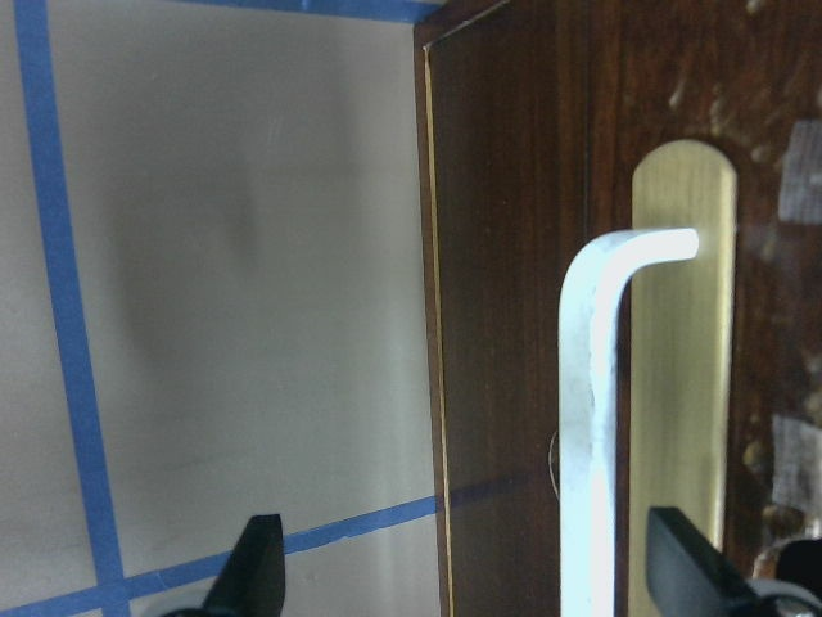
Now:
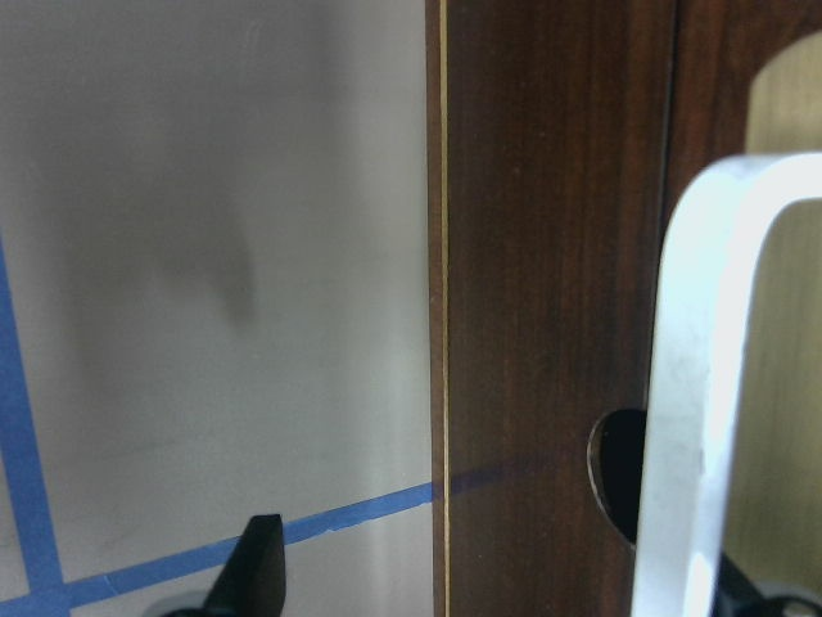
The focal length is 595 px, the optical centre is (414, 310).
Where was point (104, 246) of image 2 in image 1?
[159, 300]
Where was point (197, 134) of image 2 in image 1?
[231, 208]
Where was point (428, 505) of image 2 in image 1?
[432, 516]
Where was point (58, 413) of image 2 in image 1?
[122, 435]
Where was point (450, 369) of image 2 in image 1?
[445, 395]
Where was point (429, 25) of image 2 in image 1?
[419, 110]
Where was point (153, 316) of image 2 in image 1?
[197, 355]
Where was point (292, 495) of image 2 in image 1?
[312, 505]
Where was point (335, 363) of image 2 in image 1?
[347, 391]
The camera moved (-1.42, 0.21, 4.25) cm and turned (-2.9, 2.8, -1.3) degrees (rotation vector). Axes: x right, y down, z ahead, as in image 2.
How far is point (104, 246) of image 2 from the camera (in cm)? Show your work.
Same point in image 1: (159, 300)
Lens distortion: small
Without the rotation = (159, 300) rotated by (2.9, -2.8, 1.3) degrees = (124, 263)
Shift in x = 124 - 104 = 20 px
Pixels from centre = 124 - 414 = -290 px
Depth = (focal length × move right - pixels from centre × move ahead) / shift = (595 × (-1.42) - (-290) × 4.25) / 20 = (-844.9 - (-1232.5)) / 20 = 387.6 / 20 = 19.4 cm
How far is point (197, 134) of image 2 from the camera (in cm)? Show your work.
Same point in image 1: (231, 208)
Lens distortion: small
Without the rotation = (231, 208) rotated by (2.9, -2.8, 1.3) degrees = (199, 170)
Shift in y = 170 - 134 = 36 px
Pixels from centre = 170 - 310 = -140 px
Depth = (focal length × move down - pixels from centre × move ahead) / shift = (595 × 0.21 - (-140) × 4.25) / 36 = (124.95 - (-595)) / 36 = 719.95 / 36 = 20.0 cm
